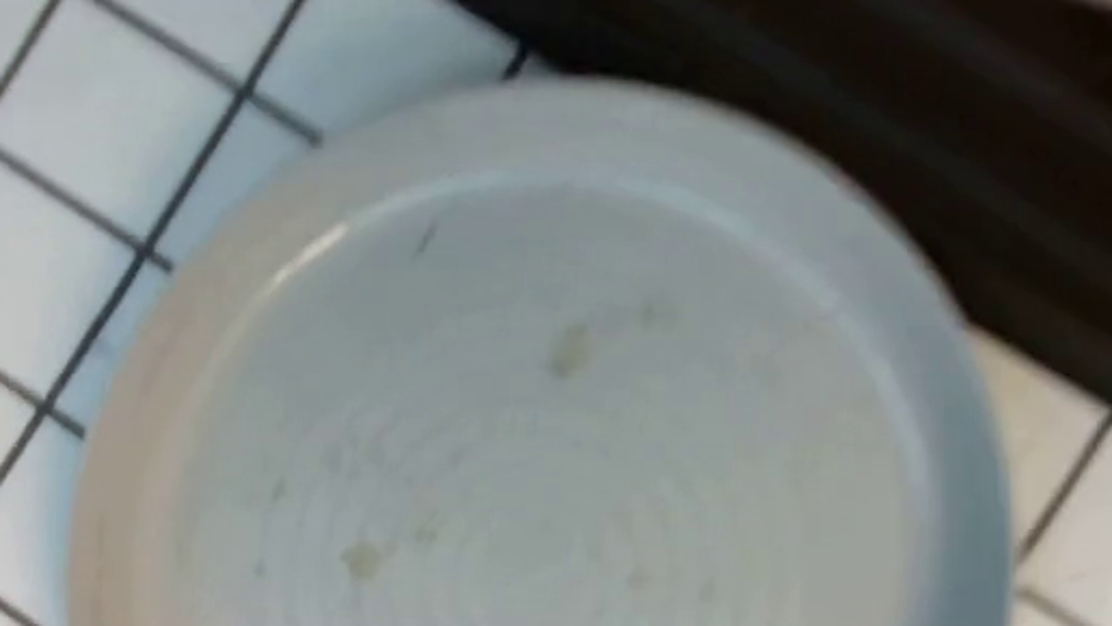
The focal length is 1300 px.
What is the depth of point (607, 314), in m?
0.302
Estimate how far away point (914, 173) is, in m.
0.282
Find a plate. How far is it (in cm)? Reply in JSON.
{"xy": [538, 540], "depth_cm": 30.1}
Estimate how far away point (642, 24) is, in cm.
28.6
